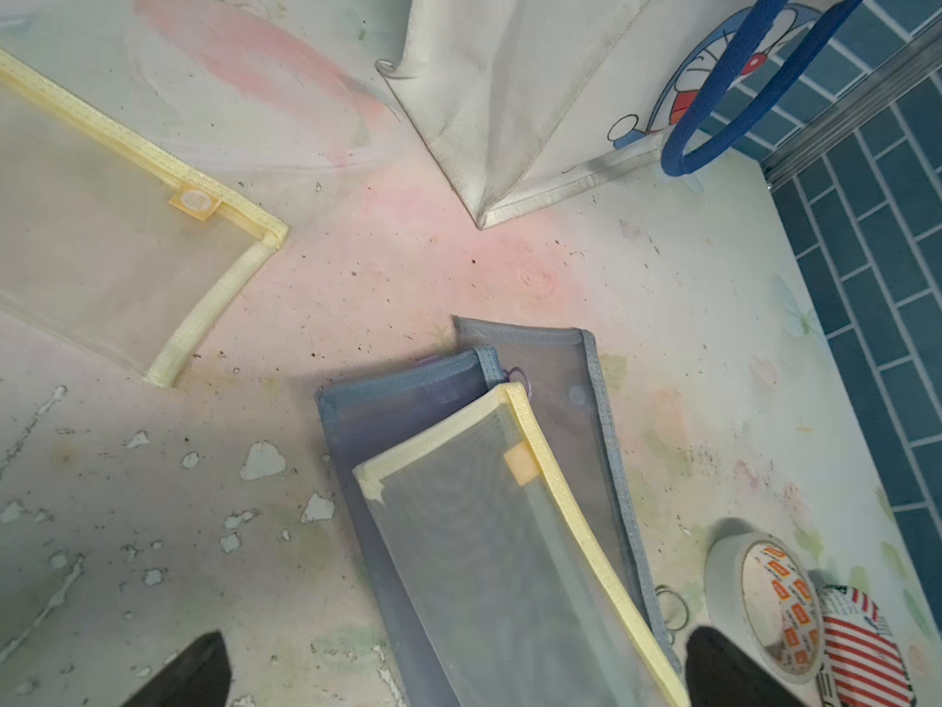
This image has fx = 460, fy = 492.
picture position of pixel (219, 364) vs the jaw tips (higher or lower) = higher
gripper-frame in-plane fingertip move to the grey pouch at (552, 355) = 2.8 inches to the right / 2.3 inches down
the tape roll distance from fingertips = 14.7 inches
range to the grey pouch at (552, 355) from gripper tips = 10.5 inches
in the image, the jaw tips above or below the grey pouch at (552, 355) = below
